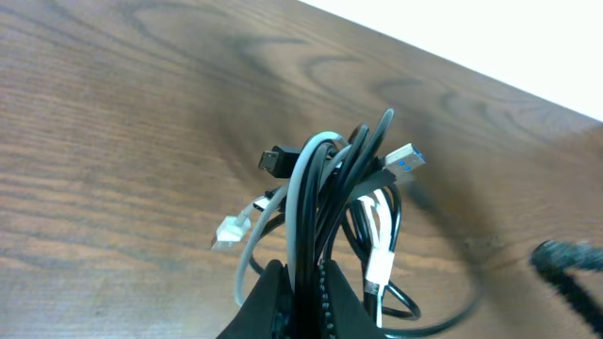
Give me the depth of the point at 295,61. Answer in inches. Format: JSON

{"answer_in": 15.1}

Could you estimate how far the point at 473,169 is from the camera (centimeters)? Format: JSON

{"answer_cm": 47.7}

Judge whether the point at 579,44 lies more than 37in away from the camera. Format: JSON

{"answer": false}

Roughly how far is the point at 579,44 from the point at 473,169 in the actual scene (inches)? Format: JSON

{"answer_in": 10.5}

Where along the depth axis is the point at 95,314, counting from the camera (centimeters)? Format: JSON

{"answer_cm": 23.8}

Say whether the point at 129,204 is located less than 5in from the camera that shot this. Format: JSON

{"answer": false}

